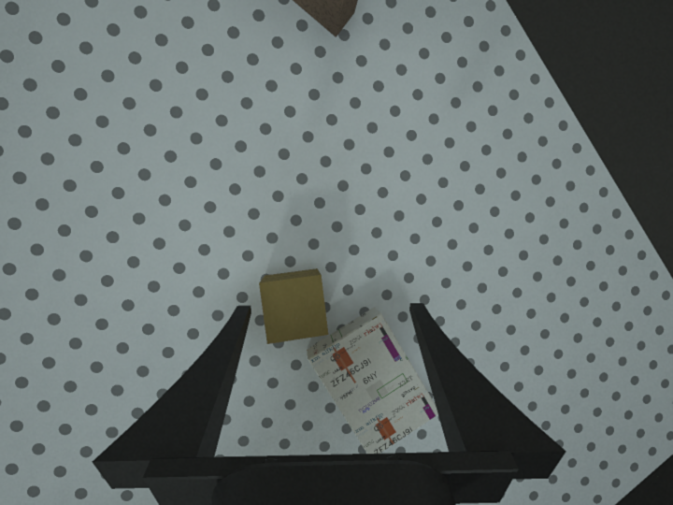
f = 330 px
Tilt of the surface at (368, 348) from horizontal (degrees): 0°
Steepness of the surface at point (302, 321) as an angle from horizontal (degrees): 0°
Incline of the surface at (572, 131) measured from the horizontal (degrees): 0°
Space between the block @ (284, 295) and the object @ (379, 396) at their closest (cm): 1.3 centimeters
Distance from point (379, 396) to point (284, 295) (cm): 10.3 centimeters
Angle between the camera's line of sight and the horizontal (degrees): 82°
